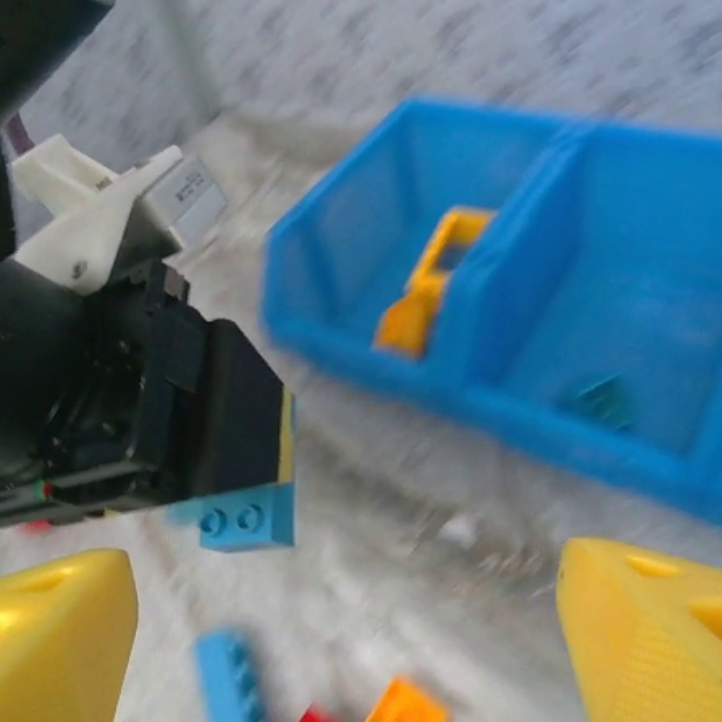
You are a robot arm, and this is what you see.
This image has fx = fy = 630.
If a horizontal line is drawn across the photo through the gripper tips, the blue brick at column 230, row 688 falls below it.
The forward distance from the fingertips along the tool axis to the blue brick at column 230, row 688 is 14 centimeters.
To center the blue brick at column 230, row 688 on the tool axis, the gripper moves 6 centimeters left and 23 centimeters down.
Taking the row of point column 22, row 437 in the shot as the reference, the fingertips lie below it.
